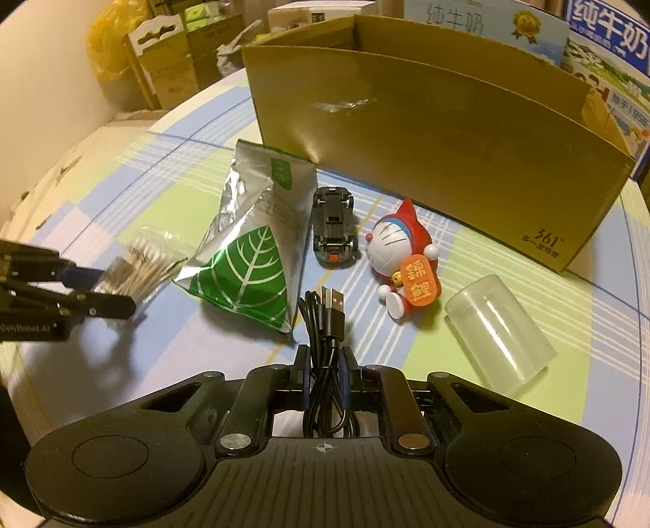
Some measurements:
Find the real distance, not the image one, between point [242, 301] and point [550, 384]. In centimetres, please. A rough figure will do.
They're about 22 cm apart.

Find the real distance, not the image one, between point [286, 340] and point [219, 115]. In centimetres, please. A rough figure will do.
They're about 37 cm apart.

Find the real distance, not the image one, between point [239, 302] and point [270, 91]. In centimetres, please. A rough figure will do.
They're about 20 cm apart.

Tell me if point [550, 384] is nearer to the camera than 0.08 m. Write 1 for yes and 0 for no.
0

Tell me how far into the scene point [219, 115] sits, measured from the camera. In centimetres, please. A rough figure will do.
39 cm.

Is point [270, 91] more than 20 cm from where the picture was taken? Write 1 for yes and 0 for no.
1

